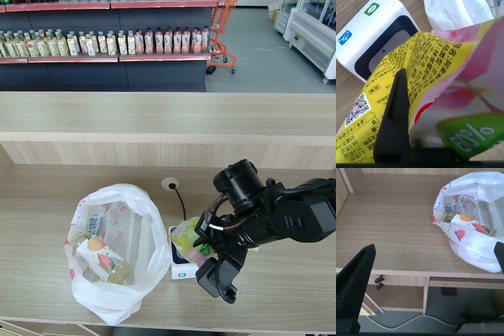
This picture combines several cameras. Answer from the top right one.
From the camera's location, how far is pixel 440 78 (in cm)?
6.2

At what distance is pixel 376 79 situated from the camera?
0.403 ft

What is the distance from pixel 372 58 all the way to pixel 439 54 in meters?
0.110

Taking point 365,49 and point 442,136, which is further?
point 365,49

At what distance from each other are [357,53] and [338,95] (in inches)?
4.30

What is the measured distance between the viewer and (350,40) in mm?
153

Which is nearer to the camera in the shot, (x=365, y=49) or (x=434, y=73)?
(x=434, y=73)

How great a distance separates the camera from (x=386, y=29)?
0.513 feet

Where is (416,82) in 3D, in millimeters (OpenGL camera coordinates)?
(-2, 1, -82)

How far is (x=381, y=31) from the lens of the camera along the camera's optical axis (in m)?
0.155

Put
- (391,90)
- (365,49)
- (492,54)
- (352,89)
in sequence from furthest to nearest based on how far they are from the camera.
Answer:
(352,89) → (365,49) → (391,90) → (492,54)

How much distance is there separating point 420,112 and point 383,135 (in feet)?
0.073

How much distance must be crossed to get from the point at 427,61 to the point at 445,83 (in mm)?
26

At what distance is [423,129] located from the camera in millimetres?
66

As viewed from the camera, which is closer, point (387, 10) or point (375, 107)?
point (375, 107)

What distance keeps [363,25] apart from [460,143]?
149 millimetres

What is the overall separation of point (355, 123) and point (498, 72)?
0.298 feet

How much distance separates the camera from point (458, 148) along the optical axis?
2.53 inches

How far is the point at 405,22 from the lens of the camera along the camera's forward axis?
0.543 ft

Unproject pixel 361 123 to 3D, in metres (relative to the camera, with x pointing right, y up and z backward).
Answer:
(-0.040, -0.027, -0.099)

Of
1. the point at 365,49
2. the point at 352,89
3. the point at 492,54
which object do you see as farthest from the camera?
the point at 352,89

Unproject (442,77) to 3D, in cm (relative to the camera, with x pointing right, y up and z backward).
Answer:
(0.8, 0.3, -6.1)

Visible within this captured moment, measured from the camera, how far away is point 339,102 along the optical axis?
0.230 metres
